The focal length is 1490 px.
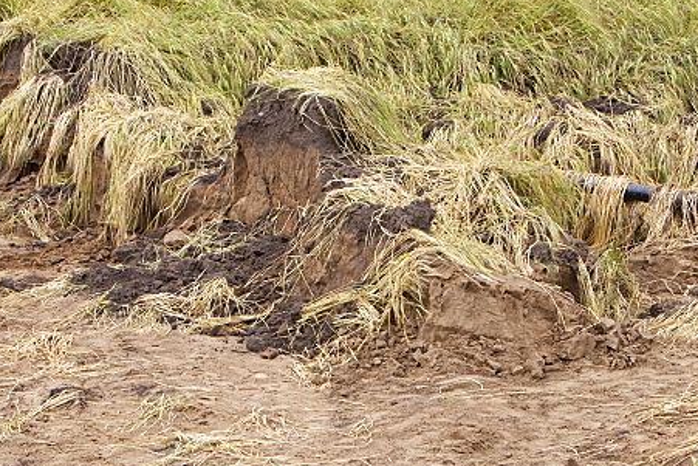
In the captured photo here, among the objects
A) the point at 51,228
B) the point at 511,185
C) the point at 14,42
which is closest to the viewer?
the point at 511,185

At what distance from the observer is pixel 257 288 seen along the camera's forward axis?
624cm

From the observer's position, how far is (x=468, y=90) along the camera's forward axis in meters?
7.88

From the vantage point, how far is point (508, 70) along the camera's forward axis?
8235mm

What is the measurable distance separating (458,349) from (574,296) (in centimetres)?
71

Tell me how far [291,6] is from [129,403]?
4.60 m

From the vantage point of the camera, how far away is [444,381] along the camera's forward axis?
5.24 m

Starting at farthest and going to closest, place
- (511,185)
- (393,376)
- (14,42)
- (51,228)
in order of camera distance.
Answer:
(14,42) → (51,228) → (511,185) → (393,376)

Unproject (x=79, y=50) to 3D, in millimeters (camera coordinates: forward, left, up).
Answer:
(8549, 1550, 1052)

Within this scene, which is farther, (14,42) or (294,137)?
(14,42)

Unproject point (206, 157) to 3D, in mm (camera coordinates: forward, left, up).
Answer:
(7363, 705, 376)

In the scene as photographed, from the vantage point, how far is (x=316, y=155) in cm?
673

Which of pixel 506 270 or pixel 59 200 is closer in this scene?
pixel 506 270

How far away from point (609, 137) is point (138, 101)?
2.52 m

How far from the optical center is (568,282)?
5886 mm

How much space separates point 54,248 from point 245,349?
6.19 ft

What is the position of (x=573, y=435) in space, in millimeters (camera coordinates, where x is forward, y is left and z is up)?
(4669, -702, -634)

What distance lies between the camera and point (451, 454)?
15.2 feet

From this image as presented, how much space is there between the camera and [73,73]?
27.6ft

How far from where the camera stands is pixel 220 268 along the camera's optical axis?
21.0ft

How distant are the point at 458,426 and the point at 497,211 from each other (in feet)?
4.98

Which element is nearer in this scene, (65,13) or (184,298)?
(184,298)

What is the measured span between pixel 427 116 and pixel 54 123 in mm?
2064
